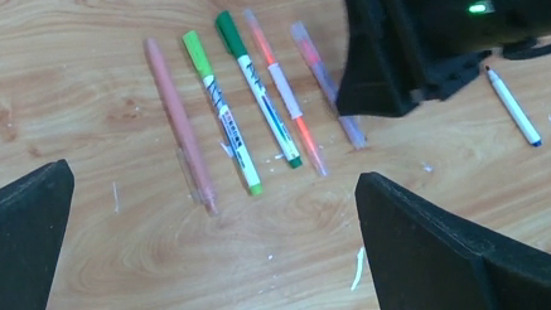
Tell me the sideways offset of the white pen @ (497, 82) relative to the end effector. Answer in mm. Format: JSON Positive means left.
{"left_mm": -265}
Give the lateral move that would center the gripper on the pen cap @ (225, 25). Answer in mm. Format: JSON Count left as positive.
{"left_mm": -4}
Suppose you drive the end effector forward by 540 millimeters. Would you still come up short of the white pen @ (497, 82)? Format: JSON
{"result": false}
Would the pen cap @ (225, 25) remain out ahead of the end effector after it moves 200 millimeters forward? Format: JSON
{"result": true}
